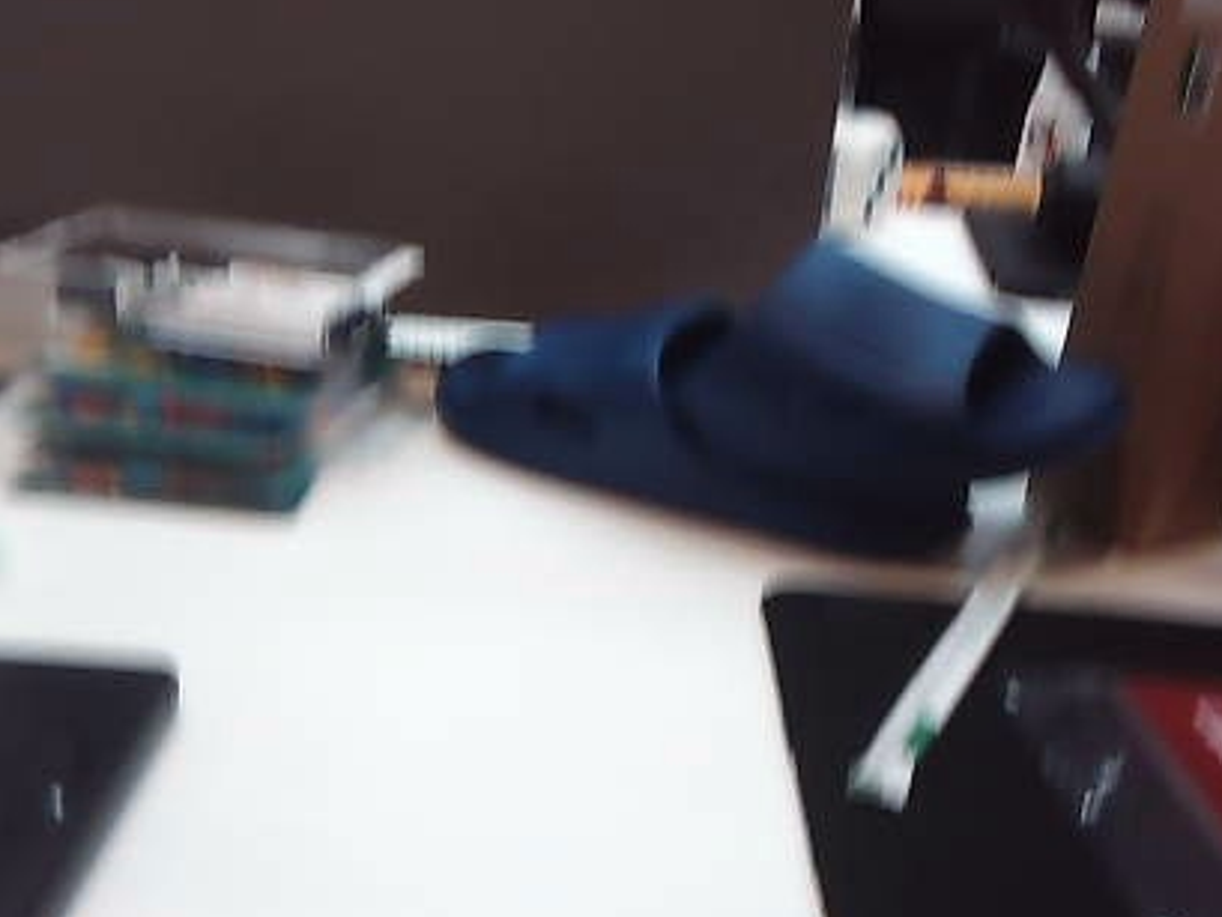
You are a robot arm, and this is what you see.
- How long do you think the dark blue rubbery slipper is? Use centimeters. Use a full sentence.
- The length of the dark blue rubbery slipper is about 25.9 centimeters.
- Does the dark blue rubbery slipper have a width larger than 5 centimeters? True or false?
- true
